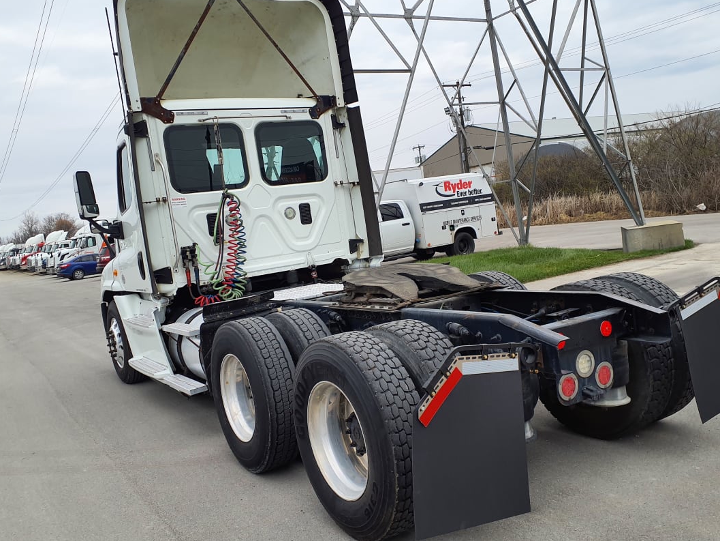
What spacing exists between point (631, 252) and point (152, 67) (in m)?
11.1

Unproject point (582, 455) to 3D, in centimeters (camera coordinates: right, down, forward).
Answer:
(138, 114, 402)

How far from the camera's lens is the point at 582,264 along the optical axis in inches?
510

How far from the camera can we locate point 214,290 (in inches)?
234

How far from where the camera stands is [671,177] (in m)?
27.5

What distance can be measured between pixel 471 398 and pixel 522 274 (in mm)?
9874

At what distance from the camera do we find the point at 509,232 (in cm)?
2701

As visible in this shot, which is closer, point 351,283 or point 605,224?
point 351,283

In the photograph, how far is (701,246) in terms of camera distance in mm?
13909

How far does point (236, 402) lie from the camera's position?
4656mm

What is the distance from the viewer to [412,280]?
4567 mm

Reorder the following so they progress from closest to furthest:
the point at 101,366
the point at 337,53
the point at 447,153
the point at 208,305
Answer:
the point at 208,305 < the point at 337,53 < the point at 101,366 < the point at 447,153

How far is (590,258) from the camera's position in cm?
1342

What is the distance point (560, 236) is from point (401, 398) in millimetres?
20599

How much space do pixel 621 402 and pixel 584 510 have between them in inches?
25.3

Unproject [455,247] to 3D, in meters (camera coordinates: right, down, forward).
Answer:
(2.87, -0.70, 19.56)

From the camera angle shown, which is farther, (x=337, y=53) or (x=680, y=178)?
(x=680, y=178)

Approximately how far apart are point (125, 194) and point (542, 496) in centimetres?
478

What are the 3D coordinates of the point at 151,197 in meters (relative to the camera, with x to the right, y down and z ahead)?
(-1.83, -0.64, 5.74)

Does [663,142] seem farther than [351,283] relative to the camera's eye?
Yes

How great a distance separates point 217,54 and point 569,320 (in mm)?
4607

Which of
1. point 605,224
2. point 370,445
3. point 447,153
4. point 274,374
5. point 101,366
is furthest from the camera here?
point 447,153

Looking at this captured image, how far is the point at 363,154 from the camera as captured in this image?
260 inches
